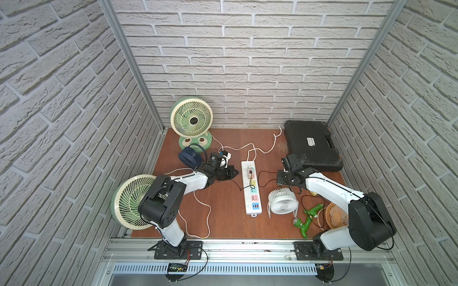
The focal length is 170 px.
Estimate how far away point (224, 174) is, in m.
0.82
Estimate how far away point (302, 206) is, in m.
0.88
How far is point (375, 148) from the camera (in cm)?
82.8
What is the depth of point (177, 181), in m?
0.52
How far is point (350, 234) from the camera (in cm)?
48.2
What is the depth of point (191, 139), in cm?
111.4
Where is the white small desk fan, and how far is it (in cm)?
(282, 201), 77.1 cm
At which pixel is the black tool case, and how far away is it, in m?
(311, 138), 1.079 m
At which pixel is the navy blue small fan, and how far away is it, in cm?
(189, 156), 92.4 cm
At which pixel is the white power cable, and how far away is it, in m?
(197, 236), 0.780 m
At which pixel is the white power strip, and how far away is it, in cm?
(253, 205), 85.7 cm
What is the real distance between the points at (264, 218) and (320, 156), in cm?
47.7
